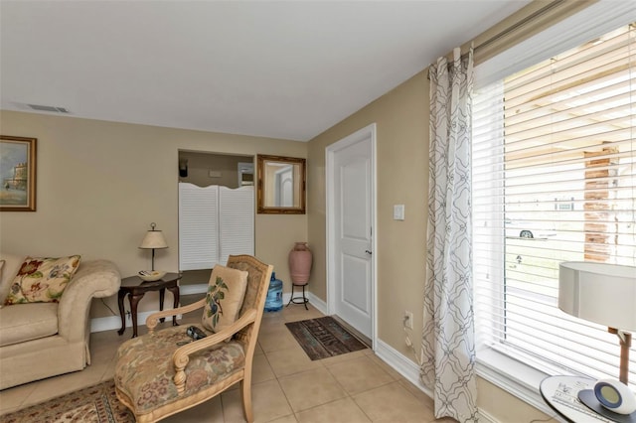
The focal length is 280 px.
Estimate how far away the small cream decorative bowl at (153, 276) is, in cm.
294.1
